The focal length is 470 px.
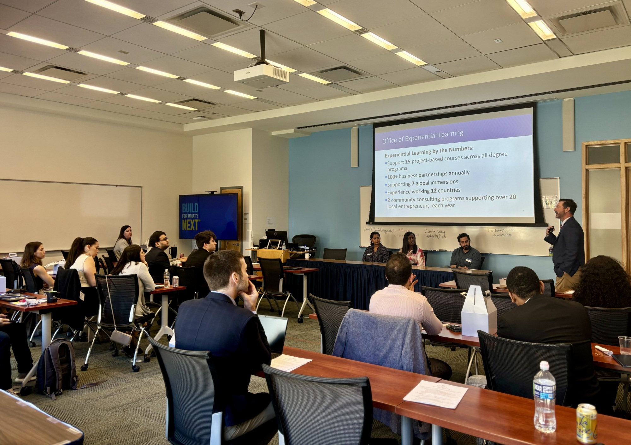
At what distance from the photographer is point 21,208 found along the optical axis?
25.8 feet

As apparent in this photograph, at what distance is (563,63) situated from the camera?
18.9ft

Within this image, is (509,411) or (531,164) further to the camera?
(531,164)

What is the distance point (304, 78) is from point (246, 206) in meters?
3.66

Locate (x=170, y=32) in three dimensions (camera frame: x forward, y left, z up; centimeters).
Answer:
(506, 158, 207)

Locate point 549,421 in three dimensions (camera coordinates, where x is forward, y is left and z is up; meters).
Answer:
(1.60, -0.80, -0.68)

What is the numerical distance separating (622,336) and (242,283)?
2258 millimetres

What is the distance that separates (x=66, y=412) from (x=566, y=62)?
645 centimetres

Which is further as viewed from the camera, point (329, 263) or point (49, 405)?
point (329, 263)

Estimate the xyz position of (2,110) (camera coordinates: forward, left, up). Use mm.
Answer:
(7609, 5123, 1835)

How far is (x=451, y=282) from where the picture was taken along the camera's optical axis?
5719 mm

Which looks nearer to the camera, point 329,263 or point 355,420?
point 355,420

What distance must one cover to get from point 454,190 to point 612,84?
8.71ft

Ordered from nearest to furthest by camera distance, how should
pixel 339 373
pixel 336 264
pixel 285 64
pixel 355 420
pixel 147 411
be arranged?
pixel 355 420, pixel 339 373, pixel 147 411, pixel 285 64, pixel 336 264

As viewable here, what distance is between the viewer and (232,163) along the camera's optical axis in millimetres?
9836

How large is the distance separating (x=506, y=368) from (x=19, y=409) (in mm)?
2038

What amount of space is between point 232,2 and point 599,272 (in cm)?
384

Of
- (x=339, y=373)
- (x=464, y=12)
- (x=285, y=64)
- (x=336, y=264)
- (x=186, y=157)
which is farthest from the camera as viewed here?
(x=186, y=157)

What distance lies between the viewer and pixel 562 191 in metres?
7.00

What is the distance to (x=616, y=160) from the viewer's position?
21.8 ft

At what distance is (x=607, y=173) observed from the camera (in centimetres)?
679

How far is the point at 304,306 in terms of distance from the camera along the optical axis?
23.7 feet

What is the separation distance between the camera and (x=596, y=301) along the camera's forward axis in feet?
10.5
